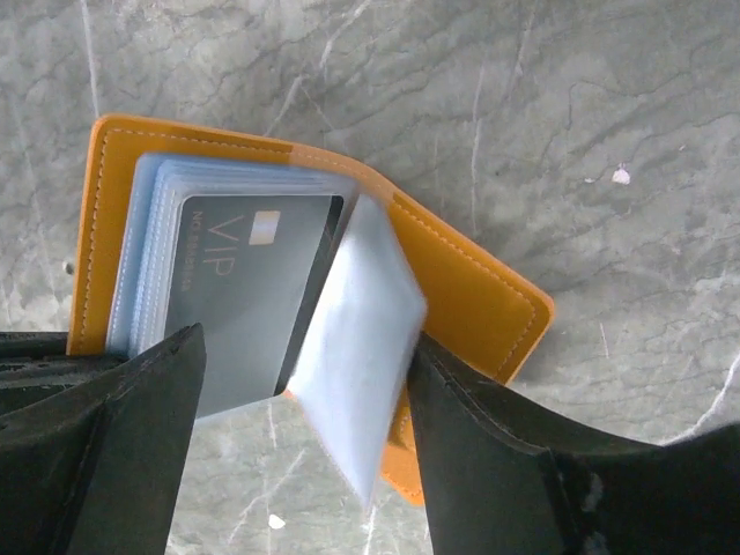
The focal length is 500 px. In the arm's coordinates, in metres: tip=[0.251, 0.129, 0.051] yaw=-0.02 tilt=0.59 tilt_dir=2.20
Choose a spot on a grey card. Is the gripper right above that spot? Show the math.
Grey card: pixel (245, 289)
Going straight down, the gripper lands at: (326, 311)
Gap right in the picture ≈ -0.020 m
Gap up in the picture ≈ 0.011 m
Picture right, in the arm's axes = (cos(yaw), sin(yaw)) = (cos(-0.02), sin(-0.02)) = (1.000, -0.020)
Picture up, in the arm's axes = (-sin(yaw), cos(yaw)) = (0.020, 1.000)
Move = gap right × picture right + gap up × picture up = -0.020 × (1.000, -0.020) + 0.011 × (0.020, 1.000) = (-0.020, 0.011) m
Target = tip + move = (0.251, 0.129) + (-0.020, 0.011) = (0.231, 0.140) m
Length of the move = √((-0.020)² + 0.011²) = 0.023 m
Lined up (within 0.02 m)? 0.023 ≥ 0.02, so no
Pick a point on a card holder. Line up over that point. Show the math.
Card holder: pixel (476, 289)
Going straight down, the gripper lands at: (326, 311)
Gap right in the picture ≈ 0.046 m
Gap up in the picture ≈ 0.014 m
Picture right, in the arm's axes = (cos(yaw), sin(yaw)) = (cos(-0.02), sin(-0.02)) = (1.000, -0.020)
Picture up, in the arm's axes = (-sin(yaw), cos(yaw)) = (0.020, 1.000)
Move = gap right × picture right + gap up × picture up = 0.046 × (1.000, -0.020) + 0.014 × (0.020, 1.000) = (0.046, 0.013) m
Target = tip + move = (0.251, 0.129) + (0.046, 0.013) = (0.297, 0.142) m
Length of the move = √(0.046² + 0.013²) = 0.048 m
Lined up to begin with (within 0.02 m)? 0.048 ≥ 0.02, so no
